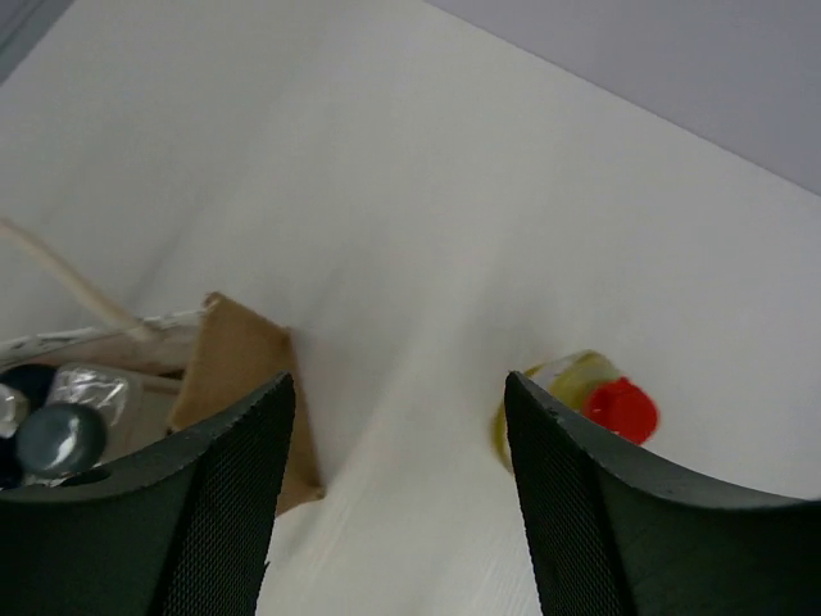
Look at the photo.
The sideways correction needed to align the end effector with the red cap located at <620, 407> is 92mm to the right.
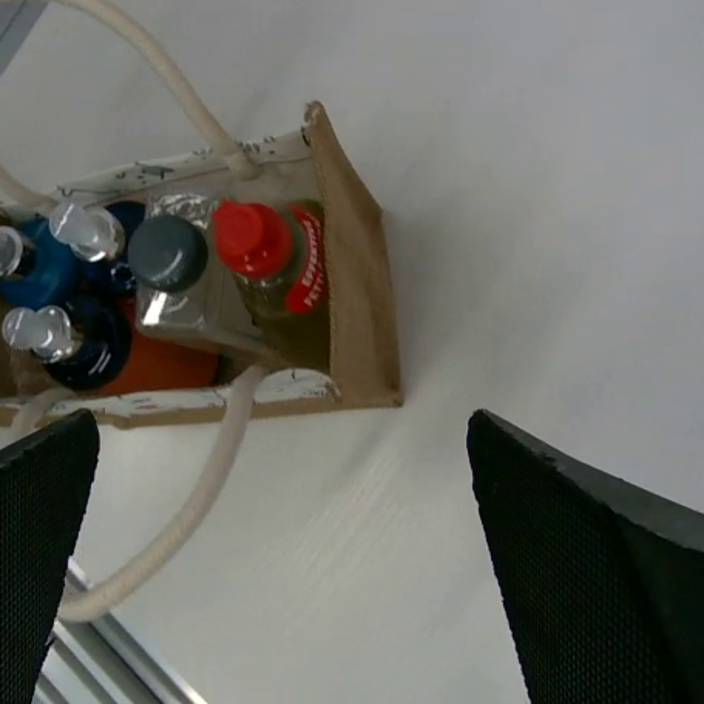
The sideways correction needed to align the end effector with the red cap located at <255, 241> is 11mm to the left.
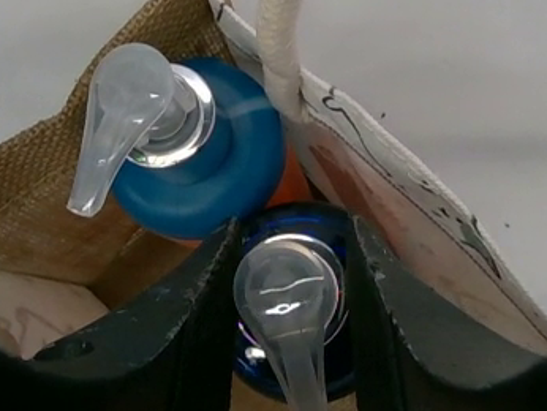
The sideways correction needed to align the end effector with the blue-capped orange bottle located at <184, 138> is 28mm to the left.
